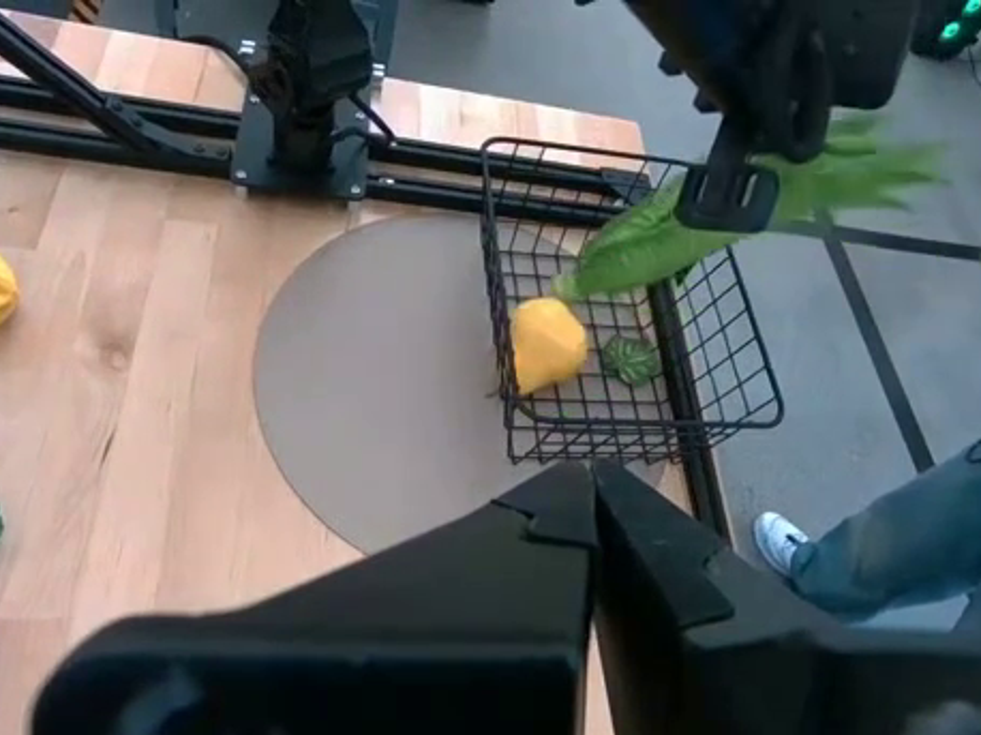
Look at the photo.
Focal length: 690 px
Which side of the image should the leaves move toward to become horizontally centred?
Left

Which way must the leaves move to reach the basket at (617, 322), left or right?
Left

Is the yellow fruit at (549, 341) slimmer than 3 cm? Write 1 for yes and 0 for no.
0

